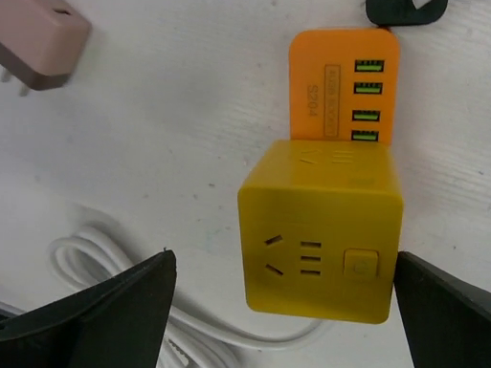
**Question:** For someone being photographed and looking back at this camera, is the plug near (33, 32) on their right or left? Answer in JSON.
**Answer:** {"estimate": "right"}

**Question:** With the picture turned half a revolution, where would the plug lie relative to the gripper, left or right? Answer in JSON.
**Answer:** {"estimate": "right"}

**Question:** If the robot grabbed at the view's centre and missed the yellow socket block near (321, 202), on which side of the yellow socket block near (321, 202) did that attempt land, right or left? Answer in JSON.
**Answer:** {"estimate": "left"}

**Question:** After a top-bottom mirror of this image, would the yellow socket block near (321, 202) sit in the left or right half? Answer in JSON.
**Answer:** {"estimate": "right"}

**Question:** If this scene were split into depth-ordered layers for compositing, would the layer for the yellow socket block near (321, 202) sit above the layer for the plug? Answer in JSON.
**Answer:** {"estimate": "yes"}

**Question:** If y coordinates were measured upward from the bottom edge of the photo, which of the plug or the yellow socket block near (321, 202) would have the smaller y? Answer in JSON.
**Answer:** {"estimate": "the yellow socket block"}

